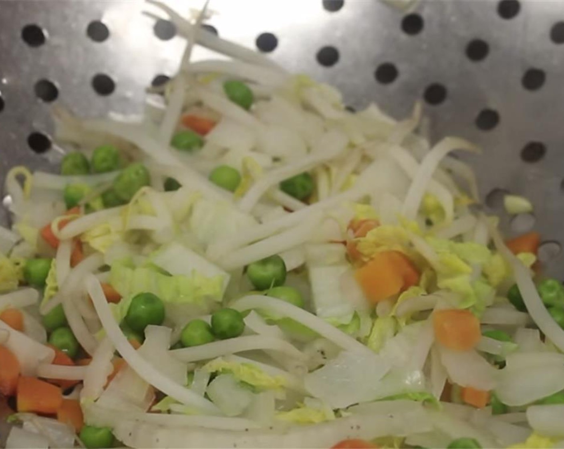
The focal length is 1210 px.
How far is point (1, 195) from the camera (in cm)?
28.9
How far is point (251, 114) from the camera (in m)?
0.303
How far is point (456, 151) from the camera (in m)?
0.300
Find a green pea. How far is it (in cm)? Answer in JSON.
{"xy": [267, 272], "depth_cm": 26.6}
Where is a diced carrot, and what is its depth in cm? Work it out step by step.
Position in the image: (456, 328)
Opposite edges: (432, 317), (479, 338)
Size in pixels = √((479 - 432)² + (338 - 317)²) = 51 px
Physical size ≈ 1.1 cm
Depth = focal length · physical size / size in pixels = 1210 · 1.1 / 51 = 26.1 cm
